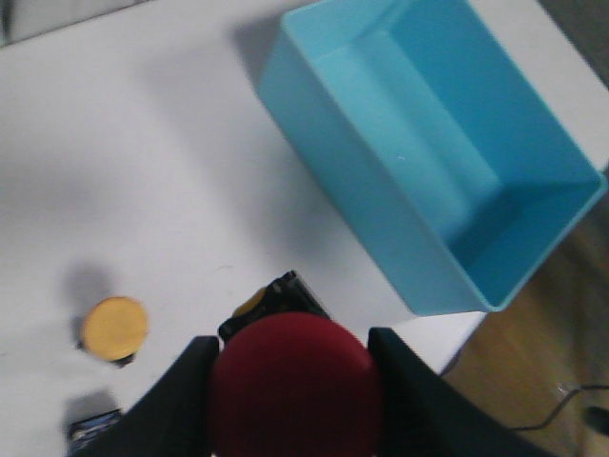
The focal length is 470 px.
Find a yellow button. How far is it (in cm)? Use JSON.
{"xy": [115, 327], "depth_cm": 29.1}
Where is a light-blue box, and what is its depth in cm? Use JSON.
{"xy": [449, 167], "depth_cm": 55.5}
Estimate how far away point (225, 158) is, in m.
0.442
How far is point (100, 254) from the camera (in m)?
0.374
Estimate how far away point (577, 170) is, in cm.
50.4
